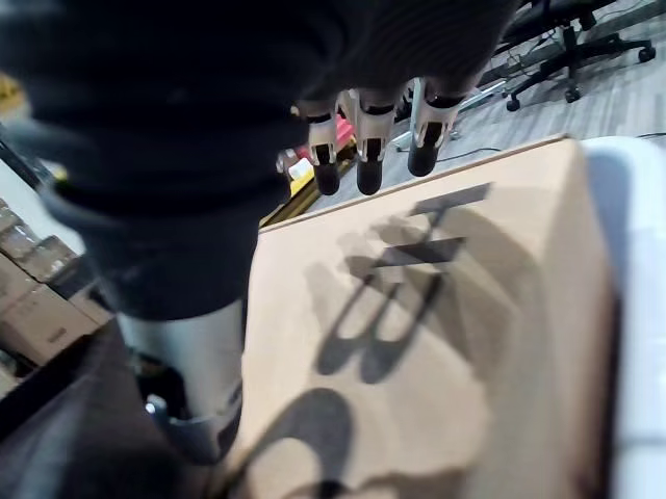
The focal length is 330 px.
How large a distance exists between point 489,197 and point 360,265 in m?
0.068

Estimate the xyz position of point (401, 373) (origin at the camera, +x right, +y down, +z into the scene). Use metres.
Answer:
(0.027, 0.036, 0.108)

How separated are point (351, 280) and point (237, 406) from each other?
0.081m

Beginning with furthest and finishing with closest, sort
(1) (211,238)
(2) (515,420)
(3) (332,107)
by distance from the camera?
(3) (332,107) → (2) (515,420) → (1) (211,238)

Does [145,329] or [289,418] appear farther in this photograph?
[289,418]

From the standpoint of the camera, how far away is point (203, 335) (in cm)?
7.8

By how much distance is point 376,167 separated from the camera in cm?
15.4

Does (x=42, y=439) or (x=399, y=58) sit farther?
(x=42, y=439)

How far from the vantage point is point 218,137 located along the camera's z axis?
0.052 metres

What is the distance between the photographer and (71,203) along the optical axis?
0.186 ft

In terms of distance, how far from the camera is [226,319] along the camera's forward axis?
0.080m

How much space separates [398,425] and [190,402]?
5.9cm

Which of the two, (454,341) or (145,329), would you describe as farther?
(454,341)

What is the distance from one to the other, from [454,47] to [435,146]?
0.256ft

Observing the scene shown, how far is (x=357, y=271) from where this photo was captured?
6.33 inches

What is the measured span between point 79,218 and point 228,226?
0.025m

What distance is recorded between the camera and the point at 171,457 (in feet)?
0.372

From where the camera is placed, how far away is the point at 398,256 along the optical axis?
15.4cm

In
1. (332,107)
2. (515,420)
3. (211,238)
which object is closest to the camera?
(211,238)

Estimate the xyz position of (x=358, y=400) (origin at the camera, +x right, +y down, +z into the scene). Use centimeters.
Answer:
(1.3, 4.5, 10.8)

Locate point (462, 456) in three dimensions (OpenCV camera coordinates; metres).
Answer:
(0.037, 0.049, 0.084)

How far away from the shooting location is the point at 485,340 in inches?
4.05
